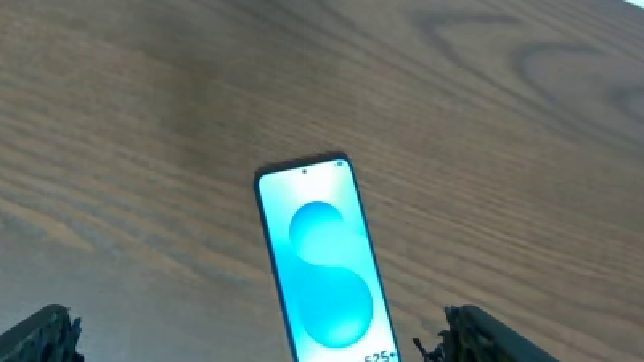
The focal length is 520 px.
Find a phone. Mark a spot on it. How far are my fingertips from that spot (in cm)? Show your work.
Where the fingertips would meet: pixel (251, 337), depth ≈ 9.5 cm
Phone: pixel (339, 327), depth ≈ 35.9 cm
Forward = object depth - fingertip depth = 35.9 - 9.5 = 26.4 cm
Right of the fingertips ≈ 5.8 cm
Down from the fingertips ≈ 8.7 cm
Straight-line distance = sqrt(forward^2 + right^2 + down^2) = sqrt(26.4^2 + 5.8^2 + 8.7^2) = 28.4 cm
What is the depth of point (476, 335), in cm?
8.3
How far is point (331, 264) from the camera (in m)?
0.367
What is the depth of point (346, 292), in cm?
36.5
